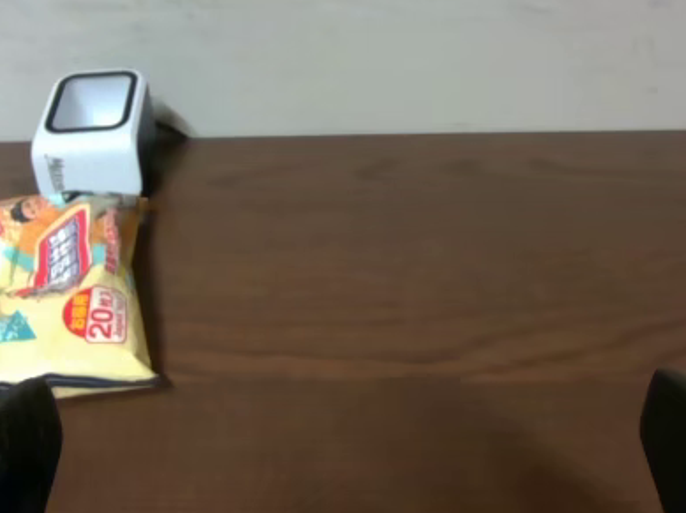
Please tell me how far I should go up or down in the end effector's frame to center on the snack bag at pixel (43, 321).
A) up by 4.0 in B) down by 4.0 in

B)

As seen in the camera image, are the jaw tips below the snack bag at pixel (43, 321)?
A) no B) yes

B)

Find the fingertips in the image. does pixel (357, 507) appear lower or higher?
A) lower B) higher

A)

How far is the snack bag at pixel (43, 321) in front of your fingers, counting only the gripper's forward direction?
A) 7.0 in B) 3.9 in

A)

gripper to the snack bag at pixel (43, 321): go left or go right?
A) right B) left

B)

